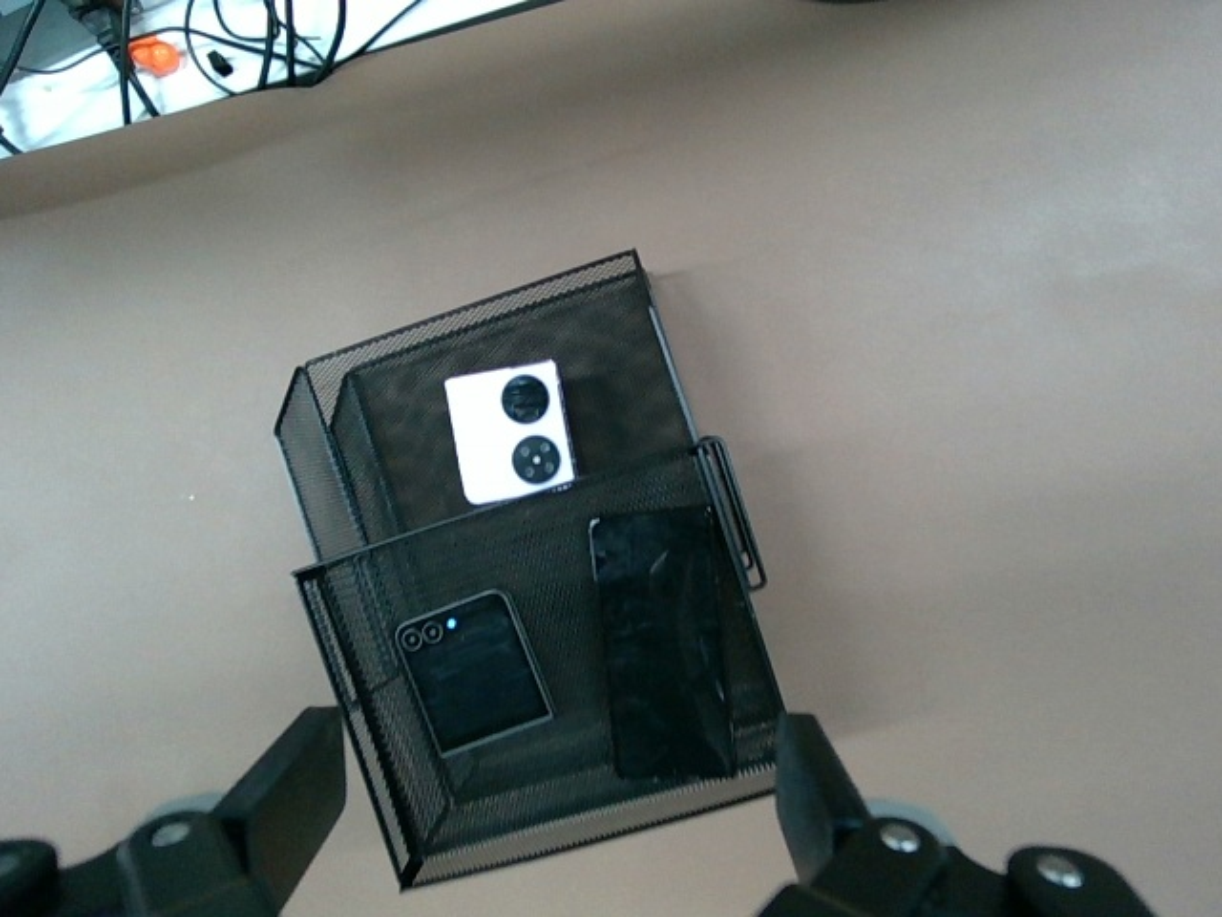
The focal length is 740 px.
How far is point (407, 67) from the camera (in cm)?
56.6
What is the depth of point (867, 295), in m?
0.537
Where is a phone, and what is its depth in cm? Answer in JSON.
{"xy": [655, 572], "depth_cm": 42.0}
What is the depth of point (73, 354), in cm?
60.0
